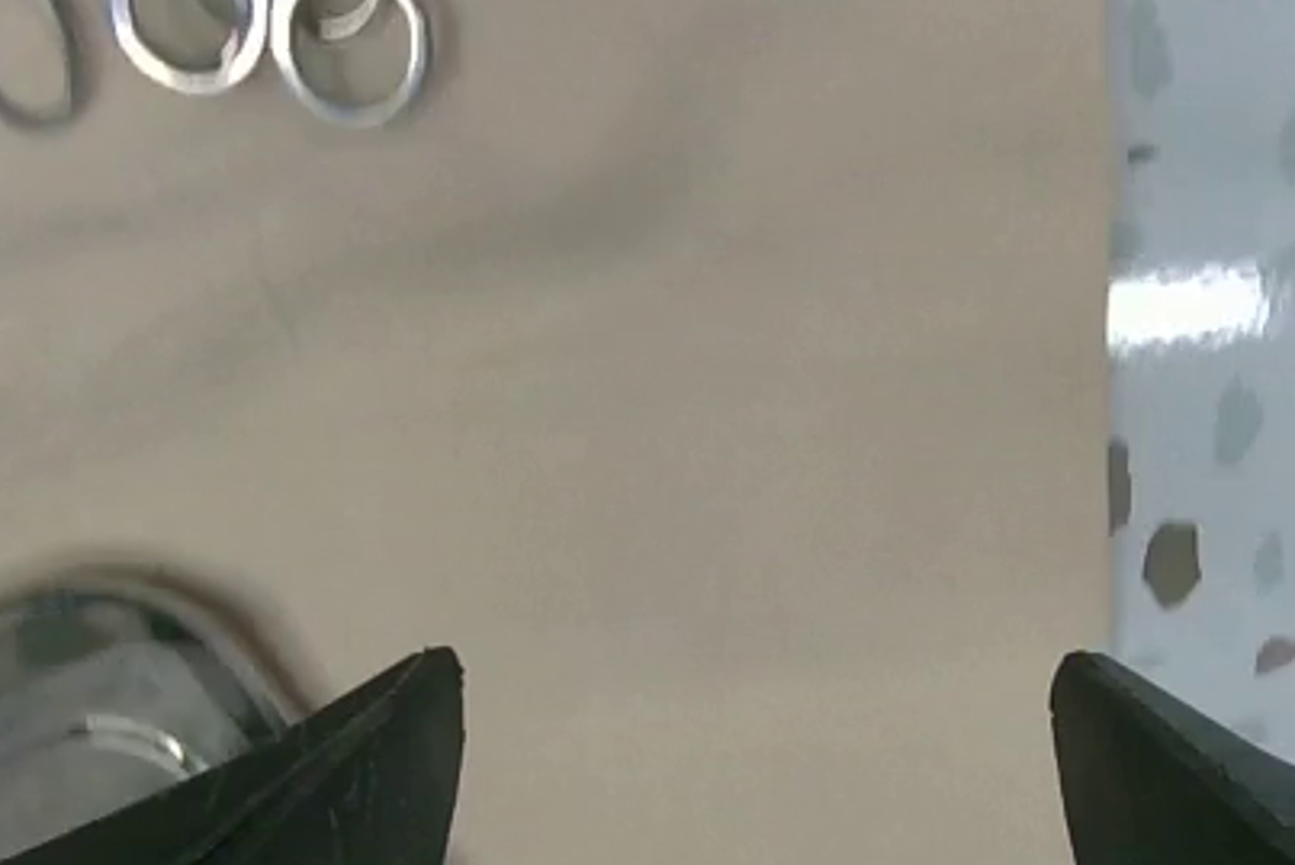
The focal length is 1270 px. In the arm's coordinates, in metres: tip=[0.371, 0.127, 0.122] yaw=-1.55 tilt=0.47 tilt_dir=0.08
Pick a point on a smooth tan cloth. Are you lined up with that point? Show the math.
Smooth tan cloth: pixel (660, 381)
Going straight down, the gripper lands at: (778, 401)
Gap right in the picture ≈ -0.023 m
Gap up in the picture ≈ 0.003 m
Picture right, in the arm's axes = (cos(yaw), sin(yaw)) = (cos(-1.55), sin(-1.55)) = (0.021, -1.000)
Picture up, in the arm's axes = (-sin(yaw), cos(yaw)) = (1.000, 0.021)
Move = gap right × picture right + gap up × picture up = -0.023 × (0.021, -1.000) + 0.003 × (1.000, 0.021) = (0.003, 0.023) m
New position = tip + move = (0.371, 0.127) + (0.003, 0.023) = (0.374, 0.150) m
Length of the move = √(0.003² + 0.023²) = 0.023 m
Lined up (within 0.02 m)? 0.023 ≥ 0.02, so no
